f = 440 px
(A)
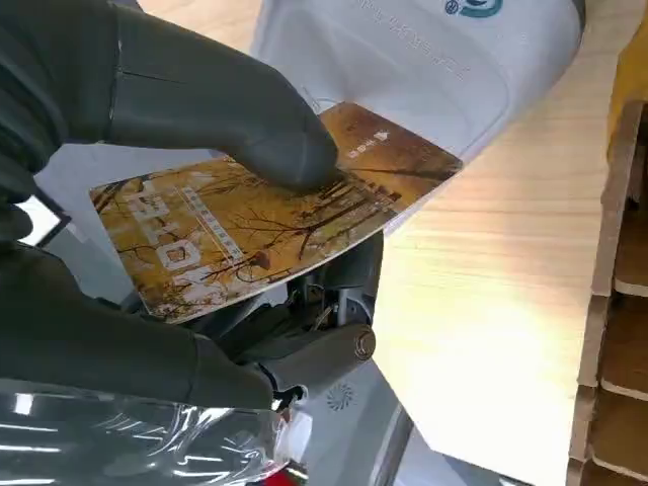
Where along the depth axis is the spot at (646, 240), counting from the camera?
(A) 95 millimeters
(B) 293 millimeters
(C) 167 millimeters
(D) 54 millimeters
A
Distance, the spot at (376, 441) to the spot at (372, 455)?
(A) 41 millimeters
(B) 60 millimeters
A
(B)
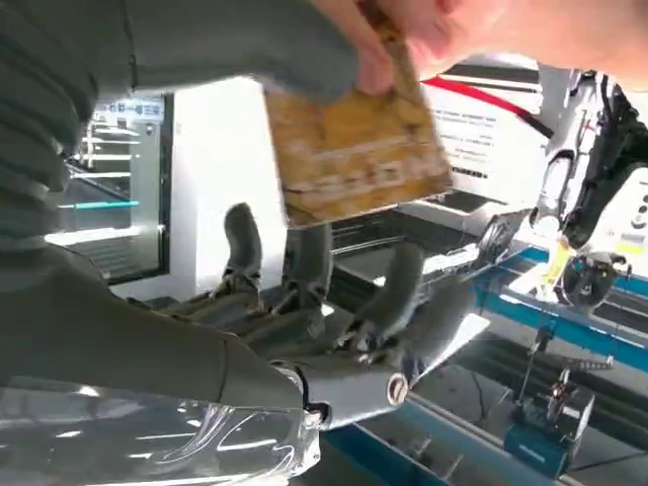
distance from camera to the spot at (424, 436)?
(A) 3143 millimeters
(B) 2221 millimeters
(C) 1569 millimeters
B
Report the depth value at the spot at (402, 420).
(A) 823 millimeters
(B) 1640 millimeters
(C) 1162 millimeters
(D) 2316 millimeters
D
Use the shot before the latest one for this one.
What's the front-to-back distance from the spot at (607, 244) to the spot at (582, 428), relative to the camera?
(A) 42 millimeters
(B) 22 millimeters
B
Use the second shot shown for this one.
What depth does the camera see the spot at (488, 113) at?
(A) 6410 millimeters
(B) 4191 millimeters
A
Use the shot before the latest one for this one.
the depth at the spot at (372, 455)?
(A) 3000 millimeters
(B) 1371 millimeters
B
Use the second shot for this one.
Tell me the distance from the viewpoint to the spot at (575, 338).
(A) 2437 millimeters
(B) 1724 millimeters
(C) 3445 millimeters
C
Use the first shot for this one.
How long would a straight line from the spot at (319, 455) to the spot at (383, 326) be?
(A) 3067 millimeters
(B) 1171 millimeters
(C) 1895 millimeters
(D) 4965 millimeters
B
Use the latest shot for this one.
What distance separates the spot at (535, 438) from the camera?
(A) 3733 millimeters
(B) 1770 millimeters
B
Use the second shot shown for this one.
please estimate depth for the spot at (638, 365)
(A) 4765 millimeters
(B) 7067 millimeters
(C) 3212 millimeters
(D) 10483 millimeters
C
